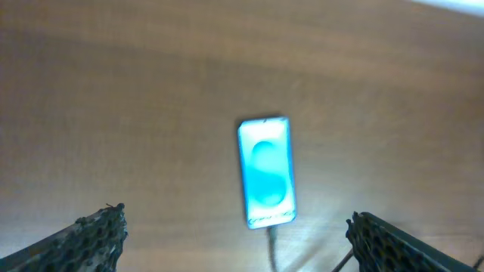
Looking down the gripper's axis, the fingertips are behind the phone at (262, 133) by 0.25 m.
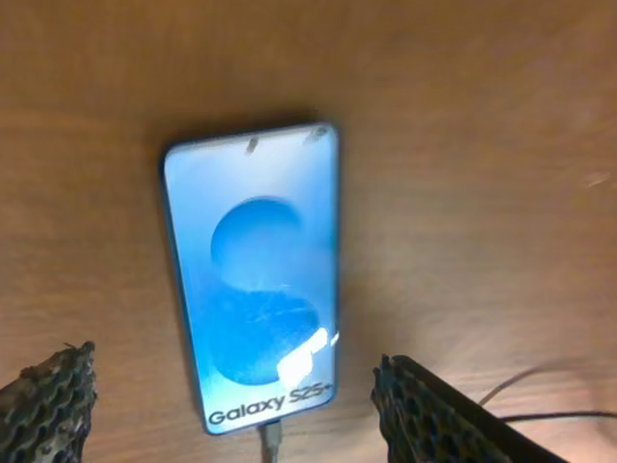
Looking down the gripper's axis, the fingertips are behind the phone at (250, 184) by 0.10 m.
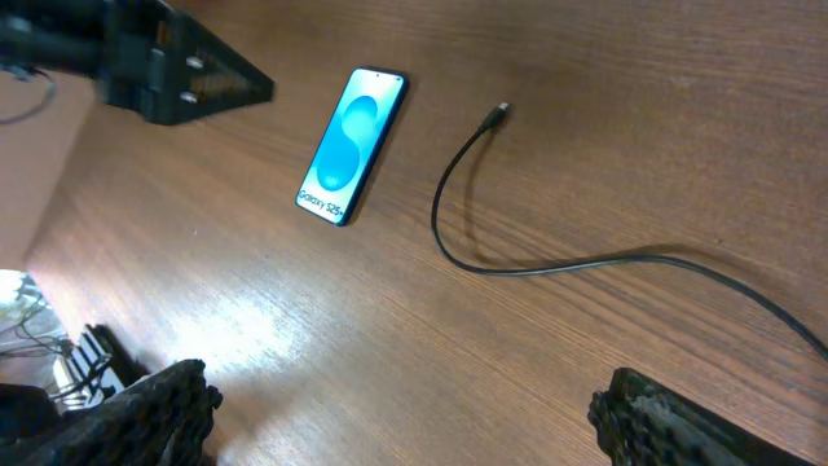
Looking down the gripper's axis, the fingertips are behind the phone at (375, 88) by 0.37 m.
